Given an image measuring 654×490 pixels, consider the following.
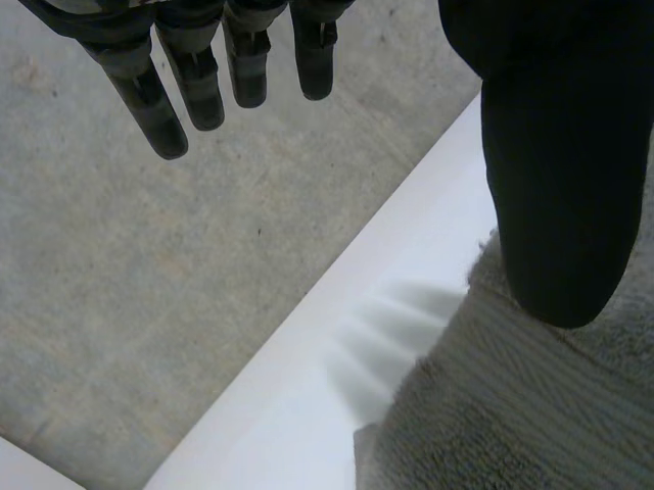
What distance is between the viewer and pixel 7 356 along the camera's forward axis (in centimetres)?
44.5

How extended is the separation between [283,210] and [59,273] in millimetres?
268

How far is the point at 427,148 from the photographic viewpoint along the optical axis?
562 millimetres

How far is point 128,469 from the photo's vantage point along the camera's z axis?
480 millimetres

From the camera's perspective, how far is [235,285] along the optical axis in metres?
0.505

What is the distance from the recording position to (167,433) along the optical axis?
490 millimetres

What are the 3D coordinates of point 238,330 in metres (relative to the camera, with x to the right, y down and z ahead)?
(-0.113, 0.104, 0.508)

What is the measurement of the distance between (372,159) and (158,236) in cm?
29.1

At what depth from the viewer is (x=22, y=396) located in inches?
17.72

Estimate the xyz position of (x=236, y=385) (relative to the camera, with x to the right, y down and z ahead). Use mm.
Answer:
(-108, 163, 474)

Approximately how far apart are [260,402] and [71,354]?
245 millimetres

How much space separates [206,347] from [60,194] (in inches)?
9.63

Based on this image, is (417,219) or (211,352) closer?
(417,219)

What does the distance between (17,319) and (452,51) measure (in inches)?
25.50

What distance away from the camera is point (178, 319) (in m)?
0.489

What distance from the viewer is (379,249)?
0.440 metres

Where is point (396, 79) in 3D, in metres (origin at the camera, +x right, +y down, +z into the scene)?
(0.095, -0.232, 0.548)

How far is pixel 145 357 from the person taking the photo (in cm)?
48.1

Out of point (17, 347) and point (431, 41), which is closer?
point (17, 347)

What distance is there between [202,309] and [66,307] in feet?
0.494
